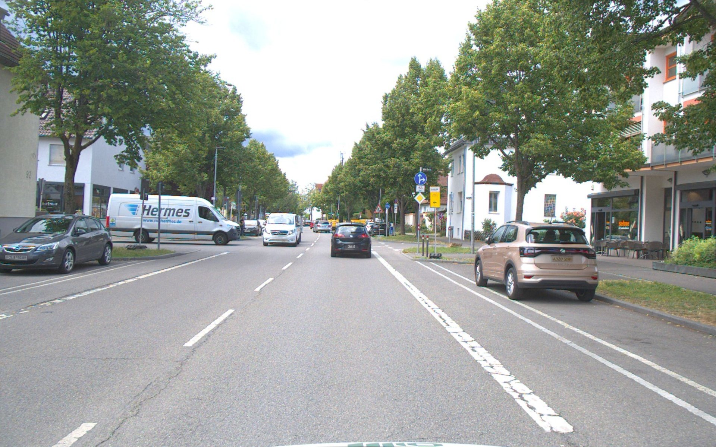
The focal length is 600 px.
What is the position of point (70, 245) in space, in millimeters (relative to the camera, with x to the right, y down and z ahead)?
(-7699, 644, 15791)

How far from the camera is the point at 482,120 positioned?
2154 cm

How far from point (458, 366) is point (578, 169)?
57.7 ft

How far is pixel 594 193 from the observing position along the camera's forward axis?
32.2 meters

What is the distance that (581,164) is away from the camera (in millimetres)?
23966

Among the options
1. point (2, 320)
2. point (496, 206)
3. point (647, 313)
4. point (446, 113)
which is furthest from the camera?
point (496, 206)

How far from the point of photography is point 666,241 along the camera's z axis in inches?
1095

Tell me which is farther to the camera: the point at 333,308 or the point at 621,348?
the point at 333,308

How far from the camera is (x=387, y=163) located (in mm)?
46632

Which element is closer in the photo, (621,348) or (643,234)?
(621,348)

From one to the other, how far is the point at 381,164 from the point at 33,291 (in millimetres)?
37489

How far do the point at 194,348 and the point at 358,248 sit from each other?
17.6m

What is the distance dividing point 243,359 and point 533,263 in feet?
23.4

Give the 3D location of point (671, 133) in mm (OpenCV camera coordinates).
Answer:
(6480, -1739, 12666)

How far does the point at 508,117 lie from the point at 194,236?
19.8 m

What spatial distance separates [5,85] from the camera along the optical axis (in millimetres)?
24049

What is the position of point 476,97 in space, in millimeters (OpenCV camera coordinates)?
(3999, -4155, 21423)

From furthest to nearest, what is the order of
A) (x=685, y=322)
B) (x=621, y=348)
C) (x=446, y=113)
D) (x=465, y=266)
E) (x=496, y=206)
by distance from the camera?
(x=496, y=206), (x=446, y=113), (x=465, y=266), (x=685, y=322), (x=621, y=348)

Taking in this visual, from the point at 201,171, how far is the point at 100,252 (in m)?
26.6

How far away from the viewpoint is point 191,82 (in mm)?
22959

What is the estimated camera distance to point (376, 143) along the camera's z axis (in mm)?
49777

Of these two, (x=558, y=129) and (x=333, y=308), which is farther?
(x=558, y=129)

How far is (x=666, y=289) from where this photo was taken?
13817 mm
